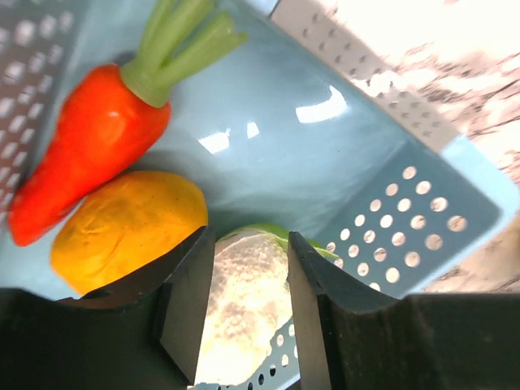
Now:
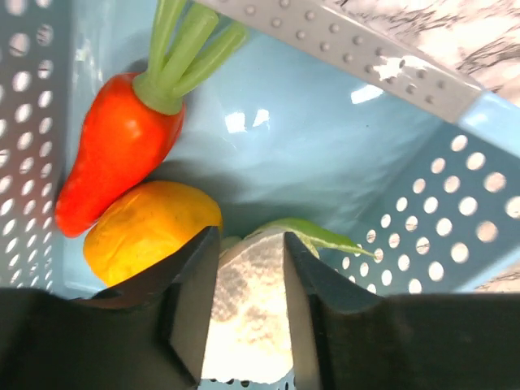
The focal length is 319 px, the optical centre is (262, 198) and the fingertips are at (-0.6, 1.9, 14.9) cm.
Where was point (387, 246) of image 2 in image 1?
[346, 256]
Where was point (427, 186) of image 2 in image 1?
[383, 206]
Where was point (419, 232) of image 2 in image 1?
[376, 244]
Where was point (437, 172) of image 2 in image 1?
[391, 195]
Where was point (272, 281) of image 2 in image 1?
[251, 278]
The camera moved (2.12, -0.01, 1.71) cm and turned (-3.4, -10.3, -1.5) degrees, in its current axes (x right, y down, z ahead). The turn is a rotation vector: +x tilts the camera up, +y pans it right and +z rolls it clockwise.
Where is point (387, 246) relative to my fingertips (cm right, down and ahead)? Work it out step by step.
Match in image 1: (346, 256)
Lens distortion: small
Without the rotation = (346, 256) rotated by (3.4, 10.3, 1.5) degrees = (409, 243)
Shift in x = 409 − 387 = 22 px
Pixels from centre = 409 − 262 = 147 px
Depth = (focal length × move right − pixels from centre × move ahead) ÷ shift = (319 × 2.12 − 147 × 1.71) ÷ 22 = (676.28 − 251.37) ÷ 22 = 424.91 ÷ 22 = 19.3 cm
Right of the camera = (x − centre x) × depth ÷ focal length = (387 − 262) × 19.3 ÷ 319 = 7.6 cm
Down from the camera = (y − centre y) × depth ÷ focal length = (246 − 198) × 19.3 ÷ 319 = 2.9 cm
From the fingertips = (right, down, depth) − fingertips = (7.6, 2.9, 19.3) − (-0.6, 1.9, 14.9) = (8.2, 1.0, 4.4) cm
Would closing now pinch that exact spot? no
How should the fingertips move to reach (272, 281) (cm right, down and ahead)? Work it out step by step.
Match in image 1: (251, 278)
Lens distortion: small
Without the rotation = (251, 278) rotated by (3.4, 10.3, 1.5) degrees = (307, 259)
Shift in x = 307 − 272 = 35 px
Pixels from centre = 307 − 262 = 45 px
Depth = (focal length × move right − pixels from centre × move ahead) ÷ shift = (319 × 2.12 − 45 × 1.71) ÷ 35 = (676.28 − 76.95) ÷ 35 = 599.33 ÷ 35 = 17.1 cm
Right of the camera = (x − centre x) × depth ÷ focal length = (272 − 262) × 17.1 ÷ 319 = 0.5 cm
Down from the camera = (y − centre y) × depth ÷ focal length = (281 − 198) × 17.1 ÷ 319 = 4.4 cm
From the fingertips = (right, down, depth) − fingertips = (0.5, 4.4, 17.1) − (-0.6, 1.9, 14.9) = (1.1, 2.5, 2.2) cm
Would closing now pinch that exact spot? no
